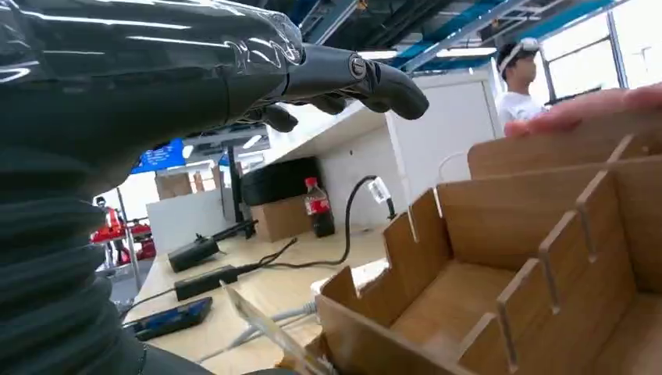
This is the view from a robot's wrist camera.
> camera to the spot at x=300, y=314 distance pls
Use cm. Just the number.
38.6
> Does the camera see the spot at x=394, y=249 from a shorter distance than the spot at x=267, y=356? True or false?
True.
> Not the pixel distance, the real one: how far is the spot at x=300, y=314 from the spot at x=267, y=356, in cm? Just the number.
8.4
